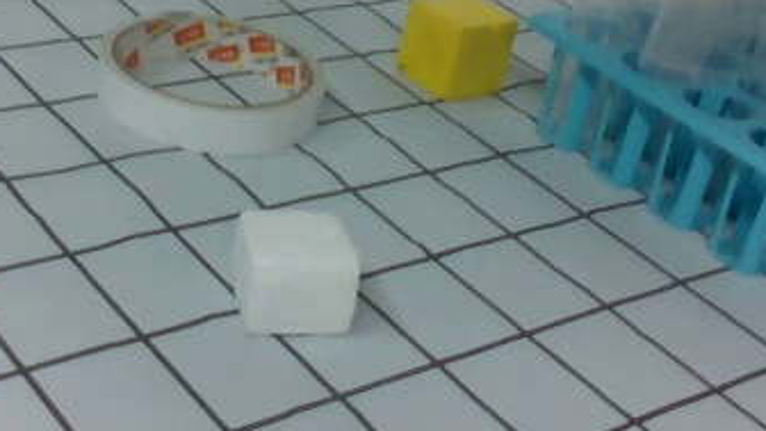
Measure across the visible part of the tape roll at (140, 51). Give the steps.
True size ~ 8.8 cm
Opposite edges: (102, 67), (320, 103)
Size in the image = sqrt((320 - 102)**2 + (103 - 67)**2) = 221 px
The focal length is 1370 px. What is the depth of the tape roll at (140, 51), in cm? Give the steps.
Distance from the camera = focal length * true size / size in the image = 1370 * 8.8 / 221 = 54.6 cm
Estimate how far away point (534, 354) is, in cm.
43.8
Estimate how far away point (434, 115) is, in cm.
58.7
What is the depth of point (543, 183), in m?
0.547
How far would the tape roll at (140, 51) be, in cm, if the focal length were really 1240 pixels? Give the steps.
Distance from the camera = focal length * true size / size in the image = 1240 * 8.8 / 221 = 49.4 cm
